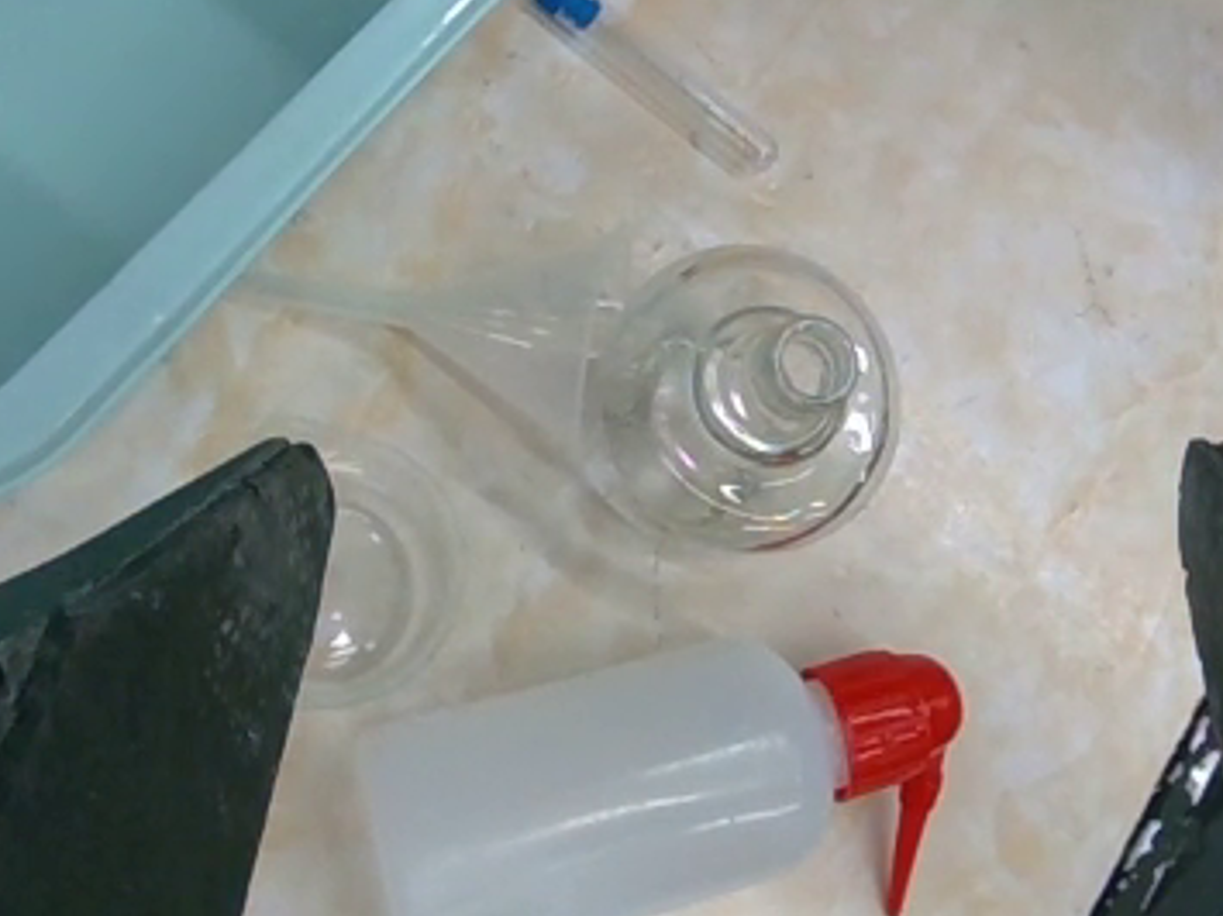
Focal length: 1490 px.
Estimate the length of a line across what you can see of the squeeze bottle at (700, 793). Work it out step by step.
Real size ≈ 14.2 cm
Edge pixels: (370, 841), (940, 760)
Size in pixels = √((940 − 370)² + (841 − 760)²) = 576 px
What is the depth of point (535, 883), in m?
0.327
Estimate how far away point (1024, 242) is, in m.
0.463
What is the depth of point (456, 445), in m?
0.397
